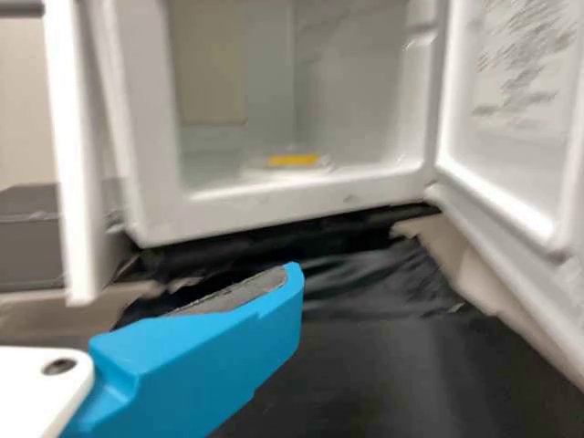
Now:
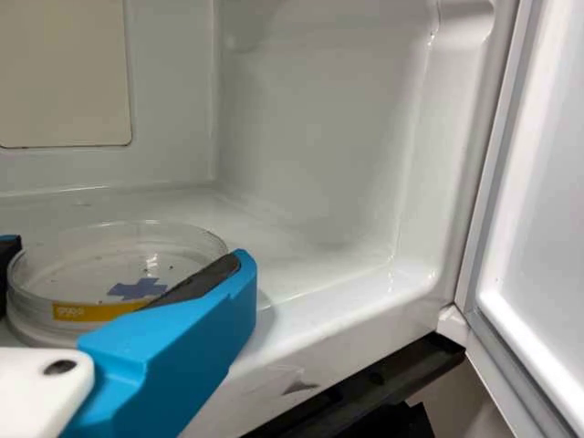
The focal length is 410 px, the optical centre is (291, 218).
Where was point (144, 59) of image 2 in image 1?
[254, 71]
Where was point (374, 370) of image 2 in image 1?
[389, 209]
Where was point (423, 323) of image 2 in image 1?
[416, 191]
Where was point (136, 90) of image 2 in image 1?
[249, 90]
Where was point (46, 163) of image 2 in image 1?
[202, 134]
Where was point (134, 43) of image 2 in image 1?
[249, 62]
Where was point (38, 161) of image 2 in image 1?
[198, 133]
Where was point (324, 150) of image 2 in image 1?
[361, 109]
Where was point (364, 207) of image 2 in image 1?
[384, 136]
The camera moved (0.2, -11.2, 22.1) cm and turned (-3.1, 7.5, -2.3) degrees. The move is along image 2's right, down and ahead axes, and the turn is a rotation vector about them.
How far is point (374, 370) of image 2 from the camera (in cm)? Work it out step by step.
Same point in image 1: (389, 209)
Lens distortion: small
Corrected for the turn = (389, 209) rotated by (3.1, -7.5, 2.3) degrees = (335, 190)
Disparity in y = 190 − 370 = -180 px
Pixels from centre = 190 − 218 = -28 px
Depth = (focal length × move down − pixels from centre × move ahead) ÷ disparity = (410 × (-11.2) − (-28) × 22.1) ÷ (-180) = (-4592 − (-618.8)) ÷ (-180) = -3973.2 ÷ (-180) = 22.1 cm
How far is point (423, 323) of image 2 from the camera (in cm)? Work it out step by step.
Same point in image 1: (416, 191)
Lens distortion: small
Corrected for the turn = (416, 191) rotated by (3.1, -7.5, 2.3) degrees = (361, 174)
Disparity in y = 174 − 323 = -149 px
Pixels from centre = 174 − 218 = -44 px
Depth = (focal length × move down − pixels from centre × move ahead) ÷ disparity = (410 × (-11.2) − (-44) × 22.1) ÷ (-149) = (-4592 − (-972.4)) ÷ (-149) = -3619.6 ÷ (-149) = 24.3 cm
